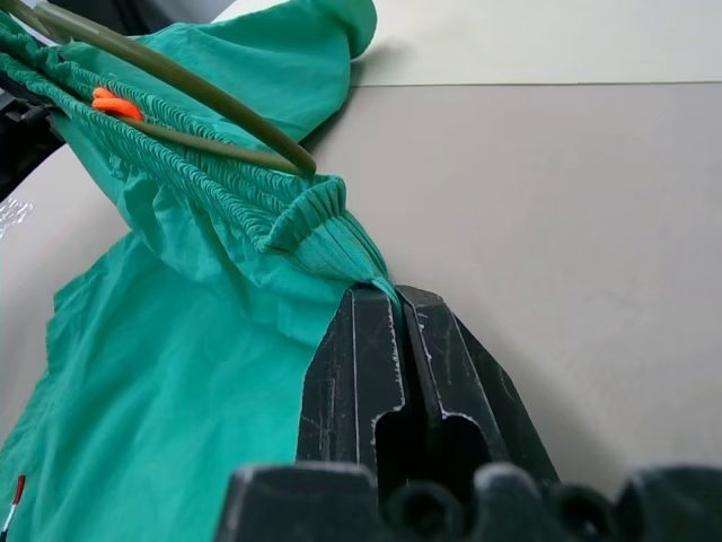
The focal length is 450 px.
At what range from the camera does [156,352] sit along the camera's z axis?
0.222 metres

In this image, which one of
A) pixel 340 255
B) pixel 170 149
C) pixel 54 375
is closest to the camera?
pixel 340 255

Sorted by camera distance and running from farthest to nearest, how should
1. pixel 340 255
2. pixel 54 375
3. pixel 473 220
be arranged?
pixel 54 375 → pixel 473 220 → pixel 340 255

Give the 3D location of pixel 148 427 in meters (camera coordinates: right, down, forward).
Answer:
(-0.091, 0.068, 0.193)

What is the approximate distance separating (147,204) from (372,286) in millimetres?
170

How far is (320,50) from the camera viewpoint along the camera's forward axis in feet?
0.959

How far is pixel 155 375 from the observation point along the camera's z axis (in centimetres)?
21.2

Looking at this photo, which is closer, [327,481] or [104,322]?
[327,481]

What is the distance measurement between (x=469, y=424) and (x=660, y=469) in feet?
0.069

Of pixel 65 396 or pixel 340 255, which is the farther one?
pixel 65 396

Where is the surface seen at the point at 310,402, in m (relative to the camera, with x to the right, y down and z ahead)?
(-0.006, 0.018, 0.061)

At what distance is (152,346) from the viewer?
22.5cm

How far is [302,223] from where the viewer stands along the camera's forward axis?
9.2 cm

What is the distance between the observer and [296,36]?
287mm

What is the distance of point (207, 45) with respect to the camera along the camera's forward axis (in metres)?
0.298

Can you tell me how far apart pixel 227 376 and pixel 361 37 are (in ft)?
0.809

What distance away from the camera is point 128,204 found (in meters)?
0.214

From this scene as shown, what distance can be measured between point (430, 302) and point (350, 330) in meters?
0.015

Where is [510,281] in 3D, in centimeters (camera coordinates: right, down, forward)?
(5.4, 0.4, 15.6)

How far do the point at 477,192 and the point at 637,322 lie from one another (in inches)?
3.33

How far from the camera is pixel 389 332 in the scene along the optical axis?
68 millimetres

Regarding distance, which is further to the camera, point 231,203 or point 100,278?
point 100,278
